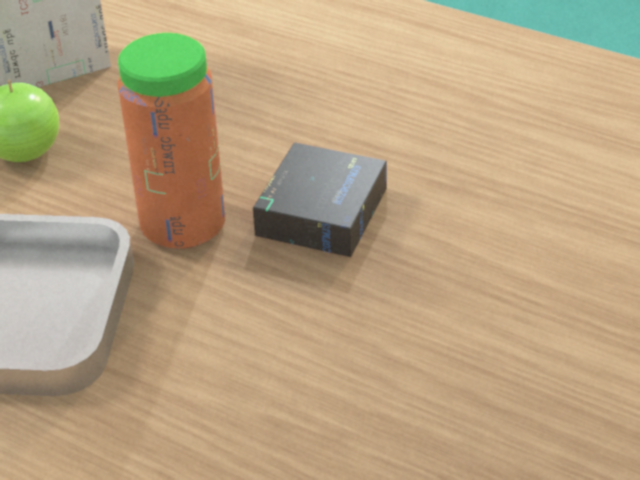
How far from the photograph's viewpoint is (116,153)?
100.8 cm

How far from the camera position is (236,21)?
1.151 m

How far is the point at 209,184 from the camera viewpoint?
2.920 feet

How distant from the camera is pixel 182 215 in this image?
893 millimetres

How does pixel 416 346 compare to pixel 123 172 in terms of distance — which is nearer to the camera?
pixel 416 346

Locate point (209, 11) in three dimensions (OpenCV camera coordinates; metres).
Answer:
(-0.100, -0.206, 1.165)

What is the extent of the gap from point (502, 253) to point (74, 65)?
0.408 m

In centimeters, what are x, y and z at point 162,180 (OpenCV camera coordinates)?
(-10.6, -4.0, 87.3)

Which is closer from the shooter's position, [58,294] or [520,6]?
[58,294]

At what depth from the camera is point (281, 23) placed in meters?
1.146

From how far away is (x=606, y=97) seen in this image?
1047mm

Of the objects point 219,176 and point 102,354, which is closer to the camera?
point 102,354

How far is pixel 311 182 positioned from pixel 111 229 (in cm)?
14.6

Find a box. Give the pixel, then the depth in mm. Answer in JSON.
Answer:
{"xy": [320, 199], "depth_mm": 914}

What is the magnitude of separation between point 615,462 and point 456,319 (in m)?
0.149

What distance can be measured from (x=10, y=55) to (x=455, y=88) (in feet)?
1.195

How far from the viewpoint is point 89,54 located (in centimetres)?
108.3

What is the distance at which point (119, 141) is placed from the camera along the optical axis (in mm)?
1020
